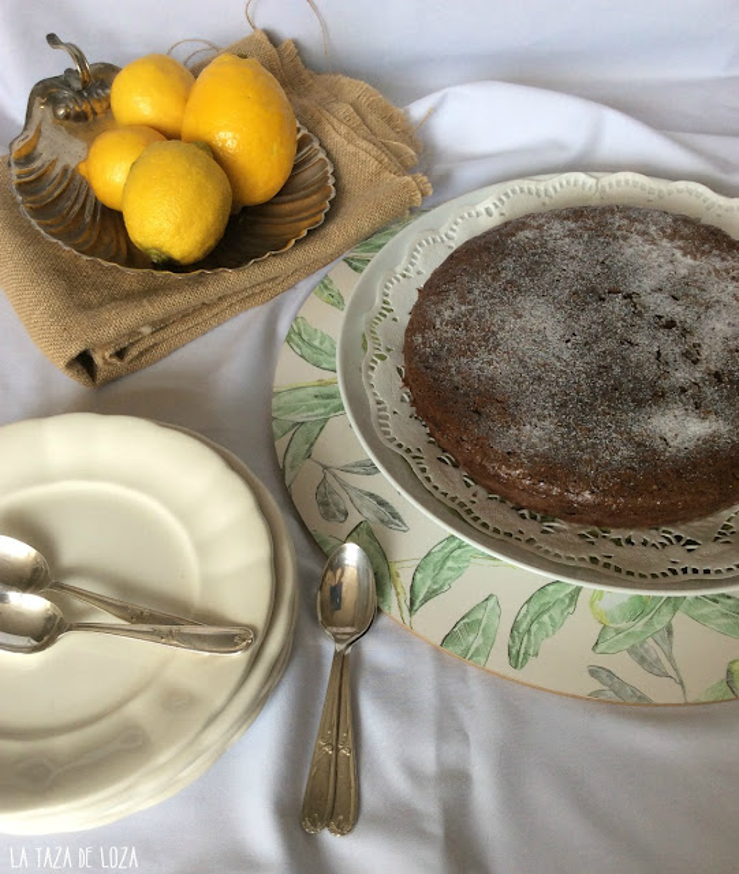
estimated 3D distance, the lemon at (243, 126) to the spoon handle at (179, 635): 318 mm.
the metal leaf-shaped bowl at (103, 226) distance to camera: 700 mm.
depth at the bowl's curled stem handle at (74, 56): 729 mm.
